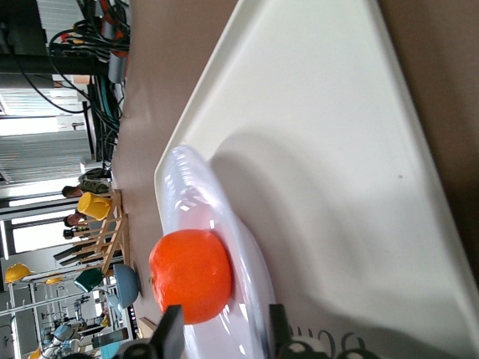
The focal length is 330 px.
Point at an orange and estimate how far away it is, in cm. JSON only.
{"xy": [190, 276], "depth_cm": 22.1}
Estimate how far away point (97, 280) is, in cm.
105.7
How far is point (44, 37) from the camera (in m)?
0.704
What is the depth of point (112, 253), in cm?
102.9
